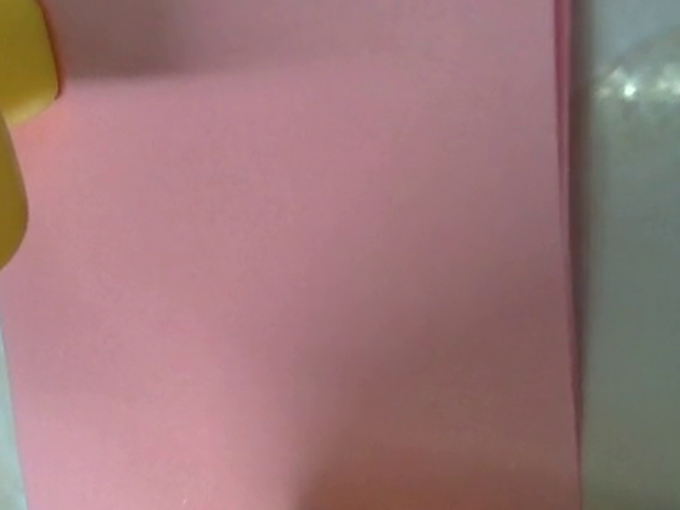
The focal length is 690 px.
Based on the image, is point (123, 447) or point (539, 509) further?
point (123, 447)

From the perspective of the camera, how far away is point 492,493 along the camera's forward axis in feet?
0.224

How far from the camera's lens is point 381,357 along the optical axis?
0.073 meters

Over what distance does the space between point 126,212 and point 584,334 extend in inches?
2.37

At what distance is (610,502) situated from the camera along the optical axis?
6.2 cm

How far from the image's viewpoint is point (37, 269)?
0.351 ft

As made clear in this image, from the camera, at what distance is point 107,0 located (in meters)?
0.084

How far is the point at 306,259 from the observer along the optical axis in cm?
7.5

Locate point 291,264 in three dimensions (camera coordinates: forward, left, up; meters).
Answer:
(0.077, 0.006, -0.001)

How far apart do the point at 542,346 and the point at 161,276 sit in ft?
0.166

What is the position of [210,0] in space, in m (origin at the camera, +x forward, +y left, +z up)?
(0.075, 0.014, 0.027)

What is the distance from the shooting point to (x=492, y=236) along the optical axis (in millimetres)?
63

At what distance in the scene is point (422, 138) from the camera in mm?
65

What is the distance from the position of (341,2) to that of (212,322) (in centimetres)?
4.1

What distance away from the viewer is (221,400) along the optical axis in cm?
8.9

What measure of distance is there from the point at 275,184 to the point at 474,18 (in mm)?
27

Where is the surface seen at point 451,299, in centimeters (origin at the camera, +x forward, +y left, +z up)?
(6.7, -1.1, -0.4)

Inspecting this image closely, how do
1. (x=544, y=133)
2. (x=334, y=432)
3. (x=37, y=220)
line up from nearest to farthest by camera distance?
1. (x=544, y=133)
2. (x=334, y=432)
3. (x=37, y=220)

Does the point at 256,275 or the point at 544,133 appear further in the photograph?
the point at 256,275

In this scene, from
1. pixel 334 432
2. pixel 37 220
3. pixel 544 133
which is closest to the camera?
pixel 544 133

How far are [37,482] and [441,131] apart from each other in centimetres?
10.5

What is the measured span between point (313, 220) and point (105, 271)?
3.9cm
